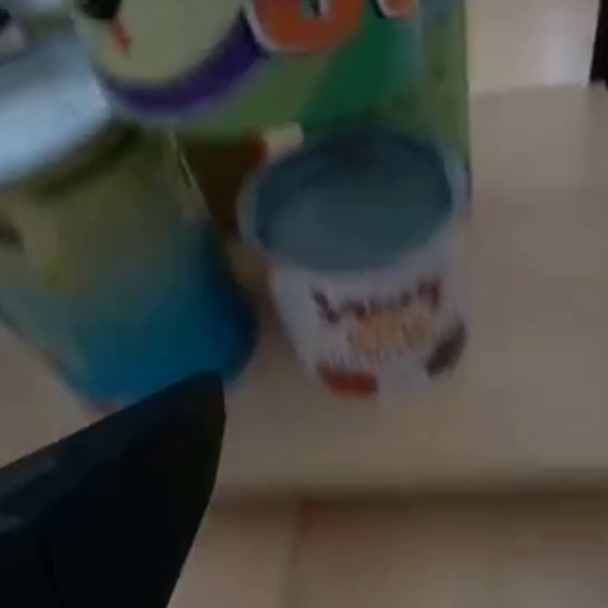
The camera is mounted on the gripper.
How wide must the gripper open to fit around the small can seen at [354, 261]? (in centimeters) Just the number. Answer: 5.4
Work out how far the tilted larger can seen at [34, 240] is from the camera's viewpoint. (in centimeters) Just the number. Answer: 13.8
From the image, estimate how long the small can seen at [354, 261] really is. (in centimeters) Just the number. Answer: 8.2
